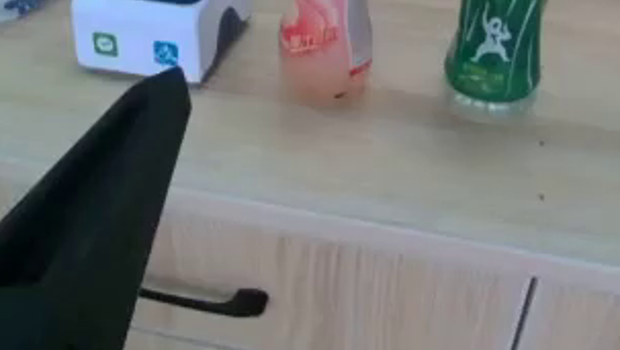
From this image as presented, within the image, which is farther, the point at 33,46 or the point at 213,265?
the point at 33,46

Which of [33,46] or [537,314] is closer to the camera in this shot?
[537,314]

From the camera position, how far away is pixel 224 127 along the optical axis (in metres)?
0.48

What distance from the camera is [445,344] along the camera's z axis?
44.5 centimetres

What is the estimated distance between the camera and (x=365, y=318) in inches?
17.56

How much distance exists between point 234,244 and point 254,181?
0.136 ft

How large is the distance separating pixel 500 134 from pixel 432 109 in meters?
0.05

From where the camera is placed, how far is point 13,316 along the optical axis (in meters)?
0.08

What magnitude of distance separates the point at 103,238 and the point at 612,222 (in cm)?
38.0

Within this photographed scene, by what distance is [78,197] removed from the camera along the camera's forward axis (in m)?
0.10

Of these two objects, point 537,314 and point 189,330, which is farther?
point 189,330

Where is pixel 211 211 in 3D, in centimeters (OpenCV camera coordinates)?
(-5.8, 2.2, 42.4)

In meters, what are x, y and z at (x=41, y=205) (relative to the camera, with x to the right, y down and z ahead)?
(-0.034, 0.004, 0.092)

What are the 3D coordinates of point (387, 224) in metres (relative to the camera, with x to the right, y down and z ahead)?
(0.048, 0.030, 0.410)

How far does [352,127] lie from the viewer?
47.4 centimetres

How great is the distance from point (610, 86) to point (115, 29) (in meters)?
0.37

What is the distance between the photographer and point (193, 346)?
1.739 feet

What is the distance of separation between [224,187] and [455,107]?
0.17 metres

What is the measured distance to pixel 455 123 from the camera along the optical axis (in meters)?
0.47

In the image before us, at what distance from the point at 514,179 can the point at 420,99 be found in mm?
102

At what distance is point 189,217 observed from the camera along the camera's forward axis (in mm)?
423
